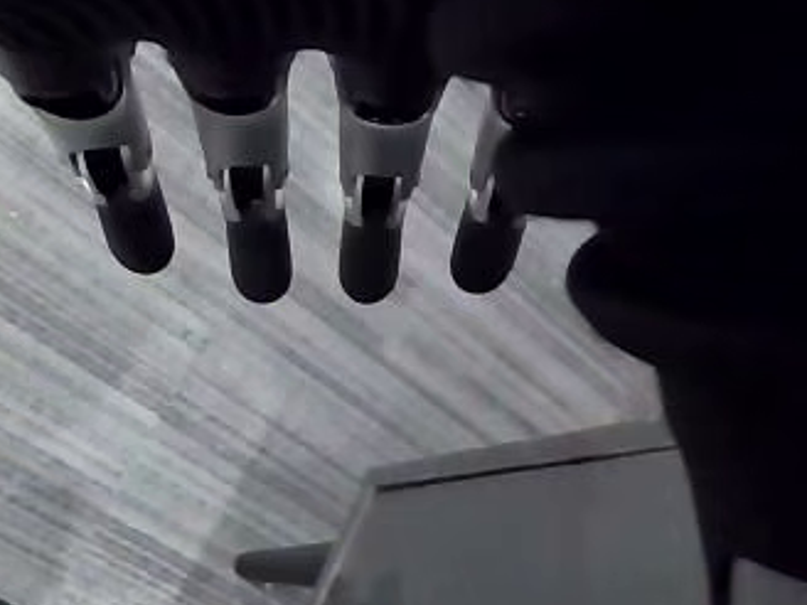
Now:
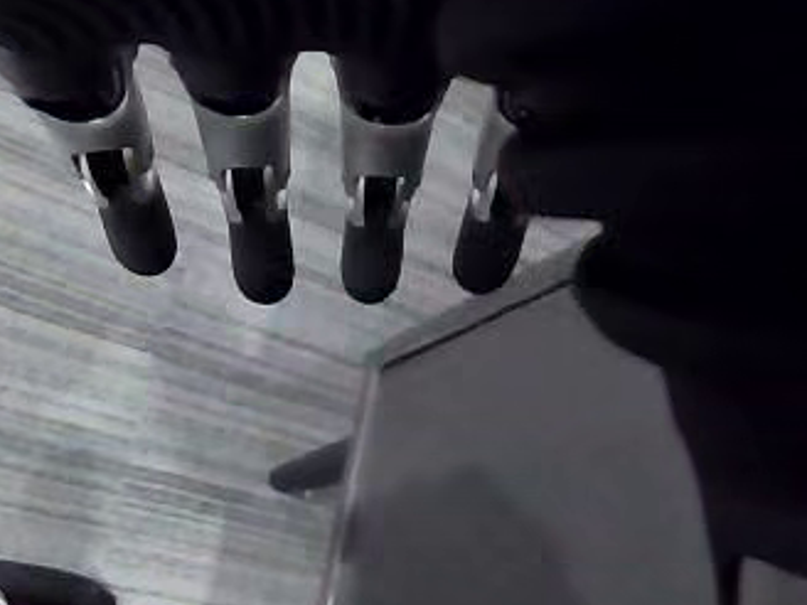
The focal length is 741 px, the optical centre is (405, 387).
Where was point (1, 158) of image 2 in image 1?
[70, 196]
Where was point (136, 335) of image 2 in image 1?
[147, 393]
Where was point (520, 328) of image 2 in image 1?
[530, 486]
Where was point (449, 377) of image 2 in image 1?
[449, 513]
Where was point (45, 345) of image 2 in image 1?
[57, 377]
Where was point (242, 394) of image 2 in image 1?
[231, 469]
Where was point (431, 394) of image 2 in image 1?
[427, 525]
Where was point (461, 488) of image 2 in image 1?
out of view
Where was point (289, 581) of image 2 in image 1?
out of view
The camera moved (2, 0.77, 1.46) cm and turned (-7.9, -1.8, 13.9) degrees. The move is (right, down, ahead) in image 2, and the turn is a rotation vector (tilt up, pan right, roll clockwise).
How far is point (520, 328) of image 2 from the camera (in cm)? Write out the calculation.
Match in image 1: (530, 486)
Lens distortion: small
Corrected for the turn = (530, 486) rotated by (7.9, 1.8, -13.9) degrees = (561, 349)
Shift in x = 561 − 520 = 41 px
Pixels from centre = 561 − 405 = 156 px
Depth = (focal length × move right − pixels from centre × move ahead) / shift = (741 × 2 − 156 × 1.46) / 41 = (1482 − 227.76) / 41 = 1254.24 / 41 = 30.6 cm
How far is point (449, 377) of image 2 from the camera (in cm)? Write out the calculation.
Match in image 1: (449, 513)
Lens distortion: small
Corrected for the turn = (449, 513) rotated by (7.9, 1.8, -13.9) degrees = (488, 394)
Shift in x = 488 − 449 = 39 px
Pixels from centre = 488 − 405 = 83 px
Depth = (focal length × move right − pixels from centre × move ahead) / shift = (741 × 2 − 83 × 1.46) / 39 = (1482 − 121.18) / 39 = 1360.82 / 39 = 34.9 cm
